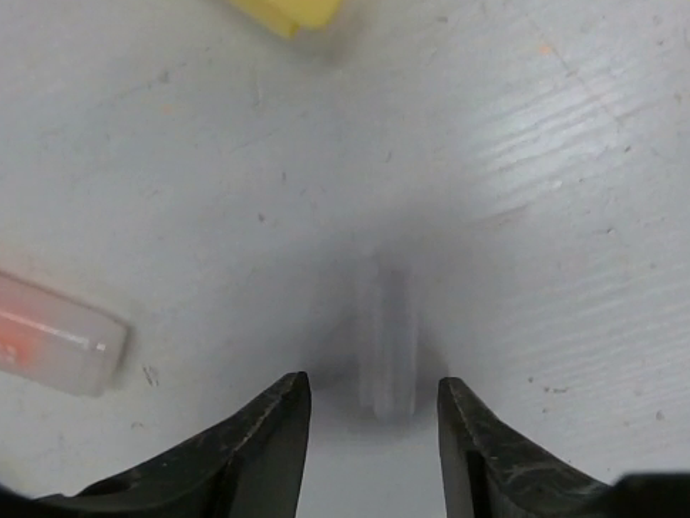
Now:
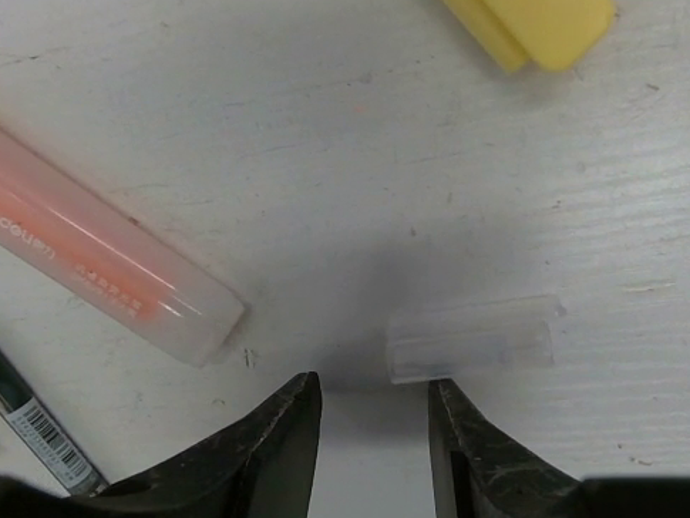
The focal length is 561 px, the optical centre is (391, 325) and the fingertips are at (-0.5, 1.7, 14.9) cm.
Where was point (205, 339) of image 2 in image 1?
[93, 369]
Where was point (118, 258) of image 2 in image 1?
out of view
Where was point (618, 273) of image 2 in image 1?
[470, 213]
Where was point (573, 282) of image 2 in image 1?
[430, 231]
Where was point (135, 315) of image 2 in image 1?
[15, 360]
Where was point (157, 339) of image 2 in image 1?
[44, 379]
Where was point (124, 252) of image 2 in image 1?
out of view
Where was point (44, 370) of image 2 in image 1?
out of view
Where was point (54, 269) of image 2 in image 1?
out of view
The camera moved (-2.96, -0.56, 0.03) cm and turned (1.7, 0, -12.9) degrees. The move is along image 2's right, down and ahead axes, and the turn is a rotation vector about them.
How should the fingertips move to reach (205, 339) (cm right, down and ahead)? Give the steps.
Match in image 1: (93, 369)
Lens distortion: small
Corrected for the turn = (93, 369) rotated by (-1.7, 0, 12.9) degrees = (89, 318)
Parallax in x = 89 − 205 = -116 px
Pixels from centre = 89 − 391 = -302 px
Depth = (focal length × move right − pixels from centre × move ahead) ÷ parallax = (561 × (-2.96) − (-302) × 0.03) ÷ (-116) = (-1660.56 − (-9.06)) ÷ (-116) = -1651.5 ÷ (-116) = 14.2 cm
Right of the camera = (x − centre x) × depth ÷ focal length = (205 − 391) × 14.2 ÷ 561 = -4.7 cm
Down from the camera = (y − centre y) × depth ÷ focal length = (339 − 325) × 14.2 ÷ 561 = 0.4 cm
Offset = (right, down, depth) − fingertips = (-4.7, 0.4, 14.2) − (-0.5, 1.7, 14.9) = (-4.2, -1.3, -0.7) cm
Between the fingers? maybe
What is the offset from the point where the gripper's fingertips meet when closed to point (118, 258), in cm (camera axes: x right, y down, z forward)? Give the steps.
Match in image 1: out of view, so can't triangulate
Depth by eye ≈ 13.0 cm
Right of the camera = (x − centre x) × depth ÷ focal length = (118 − 391) × 13.0 ÷ 561 = -6.3 cm
Down from the camera = (y − centre y) × depth ÷ focal length = (258 − 325) × 13.0 ÷ 561 = -1.6 cm
Offset = (right, down, depth) − fingertips = (-6.3, -1.6, 13.0) − (-0.5, 1.7, 14.9) = (-5.8, -3.3, -1.9) cm
Between the fingers? no
